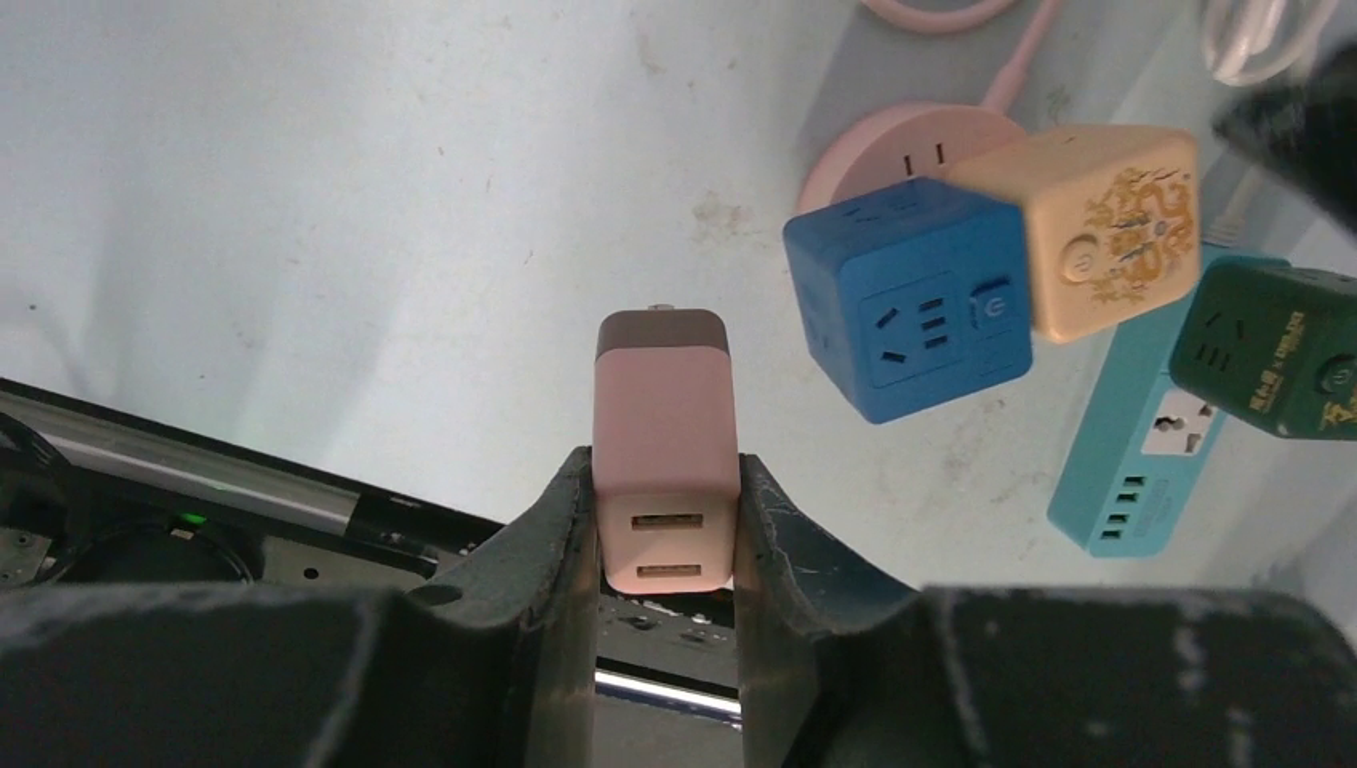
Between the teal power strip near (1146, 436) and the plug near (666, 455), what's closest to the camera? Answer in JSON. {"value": "plug"}
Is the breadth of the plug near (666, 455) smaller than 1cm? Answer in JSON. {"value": false}
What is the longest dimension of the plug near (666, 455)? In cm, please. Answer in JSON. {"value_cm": 5.5}
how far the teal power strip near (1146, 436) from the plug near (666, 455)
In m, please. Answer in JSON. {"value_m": 0.301}
